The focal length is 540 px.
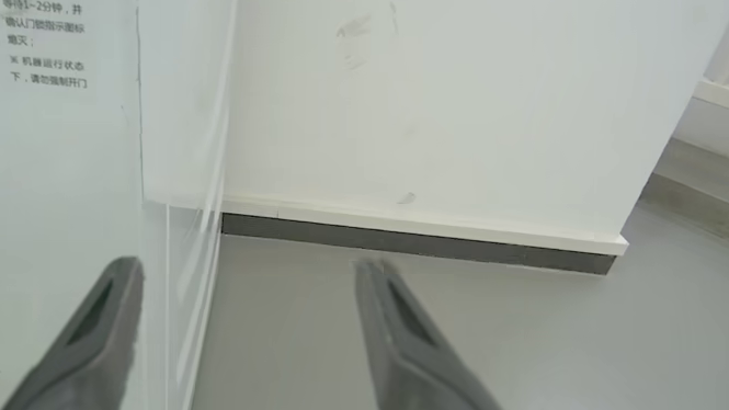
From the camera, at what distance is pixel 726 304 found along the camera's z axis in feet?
3.493

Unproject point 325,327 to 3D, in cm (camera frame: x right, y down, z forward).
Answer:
(-5.8, 18.1, 80.0)

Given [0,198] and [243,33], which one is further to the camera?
[243,33]

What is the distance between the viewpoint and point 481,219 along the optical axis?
3.200ft

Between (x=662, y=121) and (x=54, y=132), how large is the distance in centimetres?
91.4

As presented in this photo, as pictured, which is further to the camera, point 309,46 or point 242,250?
point 242,250

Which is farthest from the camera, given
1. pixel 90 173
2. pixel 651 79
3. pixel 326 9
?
pixel 651 79

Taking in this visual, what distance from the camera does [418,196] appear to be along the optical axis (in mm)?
945

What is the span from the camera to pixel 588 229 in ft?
3.289

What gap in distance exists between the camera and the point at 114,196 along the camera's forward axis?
0.221 m

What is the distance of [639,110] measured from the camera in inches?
35.65

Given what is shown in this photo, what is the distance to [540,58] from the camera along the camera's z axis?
2.793ft

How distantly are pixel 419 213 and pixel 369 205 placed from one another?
84 mm

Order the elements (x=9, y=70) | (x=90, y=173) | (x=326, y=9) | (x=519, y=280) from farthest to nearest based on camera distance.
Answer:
(x=519, y=280) → (x=326, y=9) → (x=90, y=173) → (x=9, y=70)

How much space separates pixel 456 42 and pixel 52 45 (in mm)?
707

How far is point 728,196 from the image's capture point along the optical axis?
1325mm

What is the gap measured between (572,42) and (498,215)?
0.284 m

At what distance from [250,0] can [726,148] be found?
1259 millimetres

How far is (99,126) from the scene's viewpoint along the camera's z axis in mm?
204

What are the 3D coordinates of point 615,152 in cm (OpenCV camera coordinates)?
(37.7, -7.8, 93.6)

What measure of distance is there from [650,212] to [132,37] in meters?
1.341

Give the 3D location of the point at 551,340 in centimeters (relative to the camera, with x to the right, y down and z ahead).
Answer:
(27.8, 20.7, 88.4)

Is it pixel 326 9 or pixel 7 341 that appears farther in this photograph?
pixel 326 9
